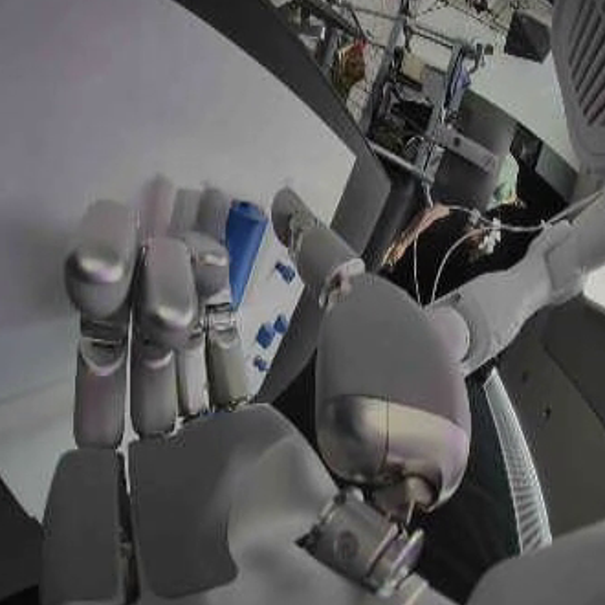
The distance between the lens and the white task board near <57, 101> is 4.4 centimetres.
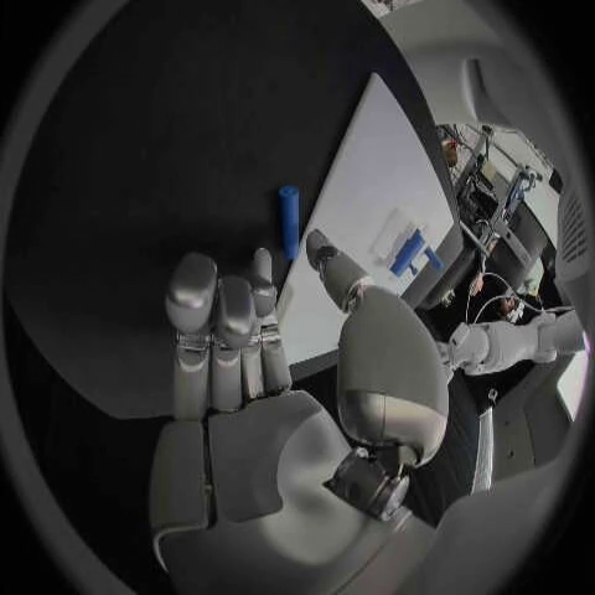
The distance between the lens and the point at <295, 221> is 12.4 centimetres.
